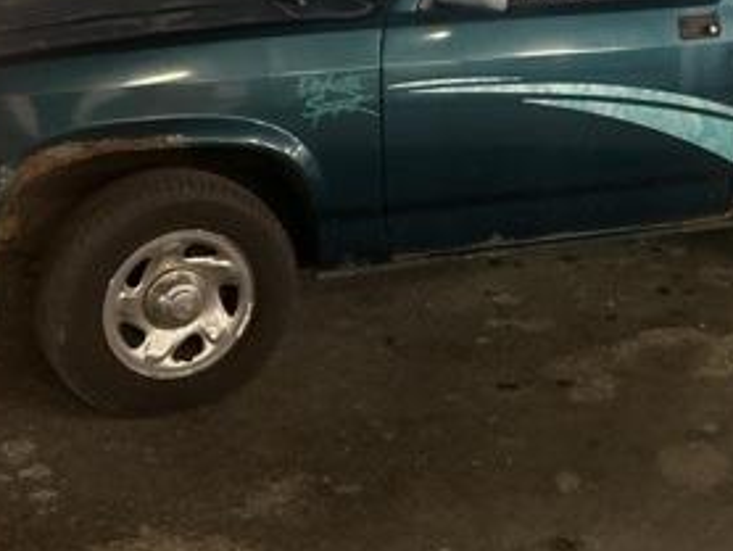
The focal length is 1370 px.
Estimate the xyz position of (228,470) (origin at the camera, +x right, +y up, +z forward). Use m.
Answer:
(-0.39, -0.55, 4.03)

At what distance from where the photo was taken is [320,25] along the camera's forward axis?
4.07 m

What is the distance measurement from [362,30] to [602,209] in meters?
1.04

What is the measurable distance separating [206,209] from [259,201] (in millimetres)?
179

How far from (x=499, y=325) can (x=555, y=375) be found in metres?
0.46

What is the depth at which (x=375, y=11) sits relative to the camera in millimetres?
4117

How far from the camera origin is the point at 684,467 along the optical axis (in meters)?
3.97

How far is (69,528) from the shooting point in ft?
12.3

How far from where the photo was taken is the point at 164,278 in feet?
13.6

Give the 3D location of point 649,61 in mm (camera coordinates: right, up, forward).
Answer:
(916, 689, 4328)

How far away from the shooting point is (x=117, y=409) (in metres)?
4.24

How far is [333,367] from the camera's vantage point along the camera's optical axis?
4665 mm

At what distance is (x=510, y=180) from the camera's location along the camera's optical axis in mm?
4347

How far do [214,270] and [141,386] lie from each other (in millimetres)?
403

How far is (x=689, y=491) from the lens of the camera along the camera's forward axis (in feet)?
12.6

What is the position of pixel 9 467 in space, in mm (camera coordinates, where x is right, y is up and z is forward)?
(-997, -533, 4064)

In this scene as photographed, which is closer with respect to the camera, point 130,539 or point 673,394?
point 130,539

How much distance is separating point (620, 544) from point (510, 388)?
0.96 metres

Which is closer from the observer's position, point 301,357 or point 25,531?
point 25,531

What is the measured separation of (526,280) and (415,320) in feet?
1.93
